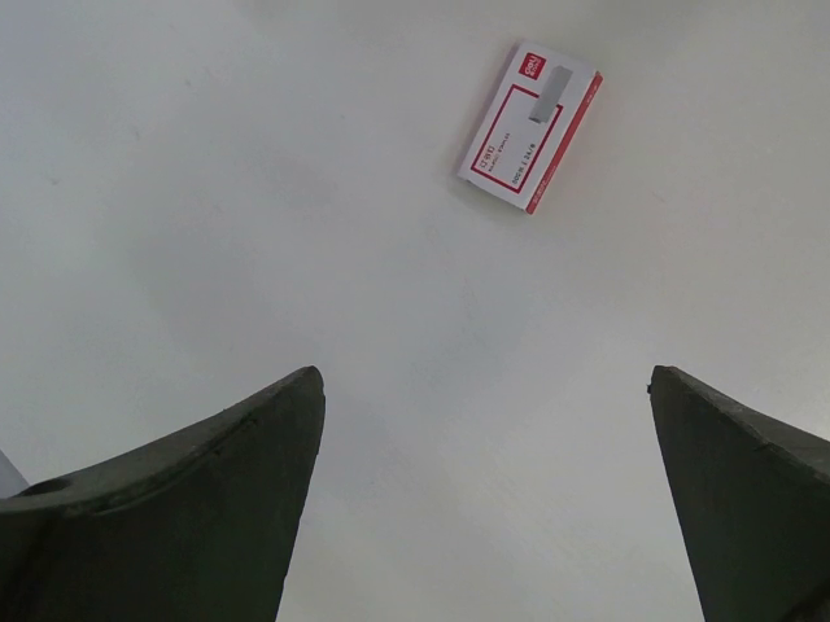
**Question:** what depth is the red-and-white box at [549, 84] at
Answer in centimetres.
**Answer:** 24.9 centimetres

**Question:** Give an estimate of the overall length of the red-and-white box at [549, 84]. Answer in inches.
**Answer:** 2.7 inches

